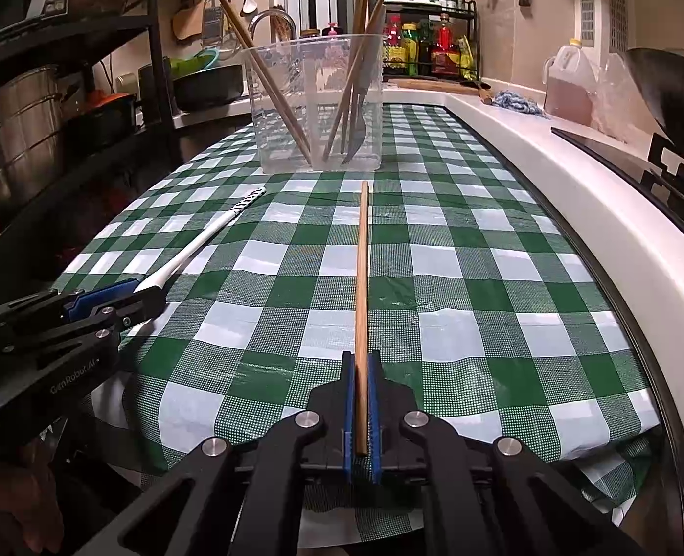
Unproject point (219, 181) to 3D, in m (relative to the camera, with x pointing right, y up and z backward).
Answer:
(-0.148, 0.116, -0.329)

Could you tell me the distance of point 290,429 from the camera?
0.243 feet

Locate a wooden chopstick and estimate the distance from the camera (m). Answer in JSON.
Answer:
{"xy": [362, 271], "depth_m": 0.173}

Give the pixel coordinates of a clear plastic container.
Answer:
(318,105)

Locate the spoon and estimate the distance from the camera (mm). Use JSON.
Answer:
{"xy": [185, 254], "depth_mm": 208}

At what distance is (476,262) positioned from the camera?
183 mm

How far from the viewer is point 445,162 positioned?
33.5 centimetres

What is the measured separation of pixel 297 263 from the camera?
0.639ft

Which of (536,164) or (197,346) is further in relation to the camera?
(536,164)

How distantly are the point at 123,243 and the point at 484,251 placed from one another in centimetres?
32.5

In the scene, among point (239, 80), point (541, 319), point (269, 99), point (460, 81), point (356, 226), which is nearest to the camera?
point (541, 319)

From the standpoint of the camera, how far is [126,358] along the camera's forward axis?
0.135 meters

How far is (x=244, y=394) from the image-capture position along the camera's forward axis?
12.1cm

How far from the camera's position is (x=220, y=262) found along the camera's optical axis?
199mm

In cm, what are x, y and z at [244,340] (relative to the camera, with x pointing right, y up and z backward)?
(-5.0, -3.1, -14.6)

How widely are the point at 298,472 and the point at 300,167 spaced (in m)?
0.321

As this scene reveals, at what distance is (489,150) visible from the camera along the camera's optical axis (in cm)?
38.6

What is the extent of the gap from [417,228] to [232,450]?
19.0cm

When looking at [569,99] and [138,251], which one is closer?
[138,251]

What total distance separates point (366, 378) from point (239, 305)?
0.088 m
